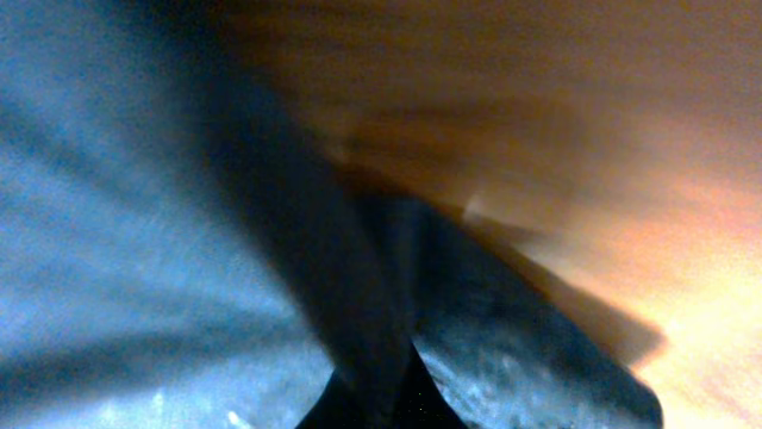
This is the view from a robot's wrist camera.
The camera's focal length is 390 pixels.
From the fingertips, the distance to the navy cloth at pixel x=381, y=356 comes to 1.9 cm.
